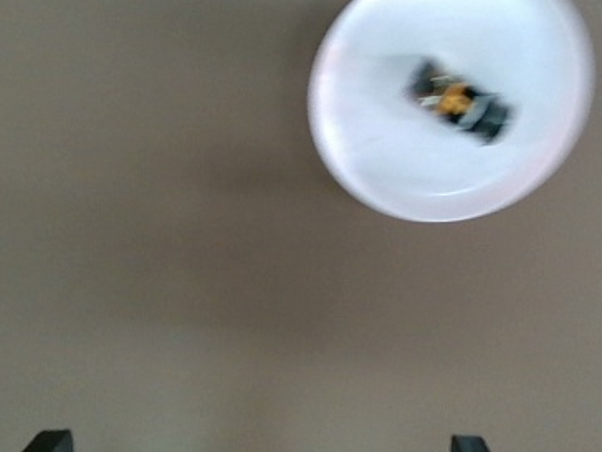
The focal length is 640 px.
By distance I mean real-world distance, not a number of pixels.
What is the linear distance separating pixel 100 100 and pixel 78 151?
43mm

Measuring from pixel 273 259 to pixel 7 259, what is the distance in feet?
0.687

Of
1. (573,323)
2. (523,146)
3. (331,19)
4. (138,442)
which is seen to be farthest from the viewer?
(138,442)

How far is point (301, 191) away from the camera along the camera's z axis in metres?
0.481

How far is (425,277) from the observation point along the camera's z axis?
0.515 m

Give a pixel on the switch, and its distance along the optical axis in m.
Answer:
[458, 100], 0.409 m

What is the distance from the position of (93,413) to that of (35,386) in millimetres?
56

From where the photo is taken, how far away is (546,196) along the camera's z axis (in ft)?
1.584

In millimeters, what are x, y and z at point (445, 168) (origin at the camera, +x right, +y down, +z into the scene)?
(106, -42, 467)

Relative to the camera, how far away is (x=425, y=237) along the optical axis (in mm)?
499

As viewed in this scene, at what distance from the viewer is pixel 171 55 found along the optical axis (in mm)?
433

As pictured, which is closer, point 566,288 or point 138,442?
point 566,288

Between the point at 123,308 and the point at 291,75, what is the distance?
9.35 inches

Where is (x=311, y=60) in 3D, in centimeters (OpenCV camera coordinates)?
(0.7, -11.3, 43.6)

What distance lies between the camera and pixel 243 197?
1.582 feet

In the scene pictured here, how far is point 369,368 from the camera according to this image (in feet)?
1.828

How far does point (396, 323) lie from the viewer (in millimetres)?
535

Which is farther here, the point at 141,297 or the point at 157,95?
the point at 141,297
